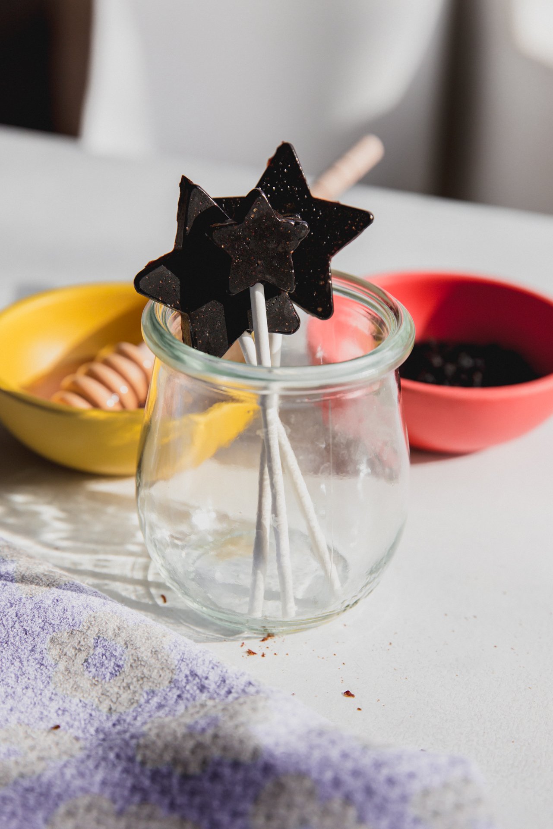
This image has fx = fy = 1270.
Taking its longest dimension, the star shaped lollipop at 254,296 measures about 5.4 in.
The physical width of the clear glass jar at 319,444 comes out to 3.4 in.
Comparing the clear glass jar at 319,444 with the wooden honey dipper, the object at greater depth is the wooden honey dipper.
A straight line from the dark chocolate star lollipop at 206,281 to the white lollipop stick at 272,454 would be 2.2 in long.
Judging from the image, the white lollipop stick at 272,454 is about 3.9 in long.
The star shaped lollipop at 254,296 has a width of 2.2 in.
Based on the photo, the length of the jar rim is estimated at 2.9 in.
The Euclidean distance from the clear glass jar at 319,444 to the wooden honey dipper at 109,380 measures 5.0 in.
